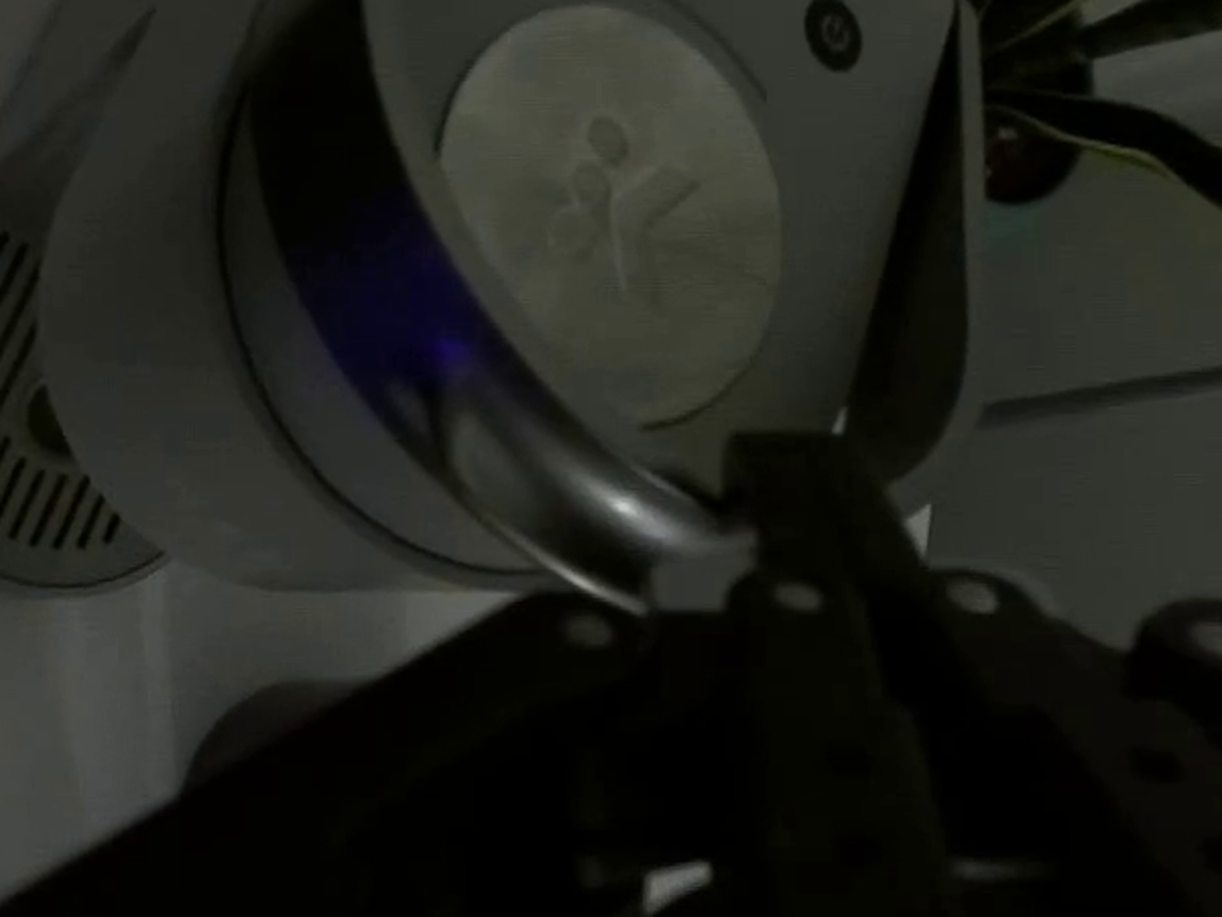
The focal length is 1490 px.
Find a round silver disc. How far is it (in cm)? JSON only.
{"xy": [606, 167], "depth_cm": 22.3}
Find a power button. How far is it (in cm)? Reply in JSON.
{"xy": [832, 19], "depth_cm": 25.2}
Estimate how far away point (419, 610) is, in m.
0.54
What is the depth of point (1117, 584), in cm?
105.4
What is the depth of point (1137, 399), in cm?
103.0
